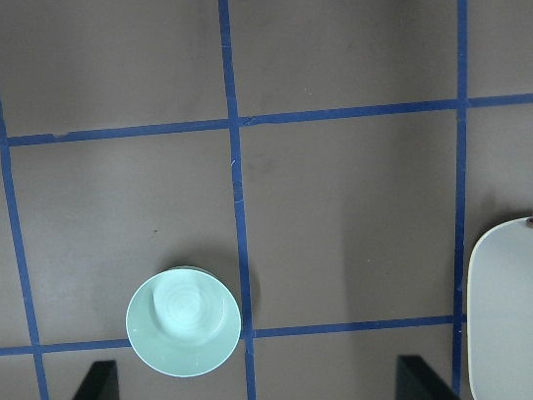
distance gripper fingertips→the mint-green bowl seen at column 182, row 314? Tell me briefly. Distance from the fingertips to the mint-green bowl: 359 millimetres.
